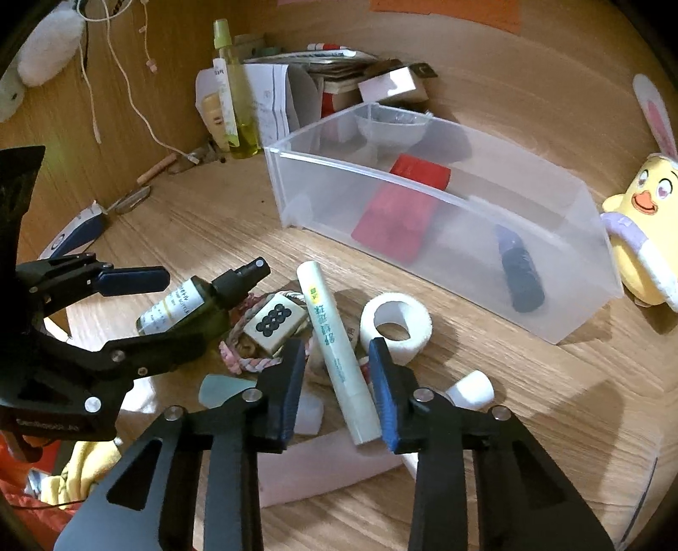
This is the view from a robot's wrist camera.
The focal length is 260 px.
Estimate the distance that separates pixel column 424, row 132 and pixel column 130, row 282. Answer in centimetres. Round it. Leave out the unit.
29
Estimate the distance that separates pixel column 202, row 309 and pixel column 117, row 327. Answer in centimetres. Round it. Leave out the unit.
12
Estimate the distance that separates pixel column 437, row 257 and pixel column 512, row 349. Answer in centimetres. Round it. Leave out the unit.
8
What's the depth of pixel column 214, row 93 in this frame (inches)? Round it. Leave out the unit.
11
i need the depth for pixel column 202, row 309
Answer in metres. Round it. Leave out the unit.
0.13
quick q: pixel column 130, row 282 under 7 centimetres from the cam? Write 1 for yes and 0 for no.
0
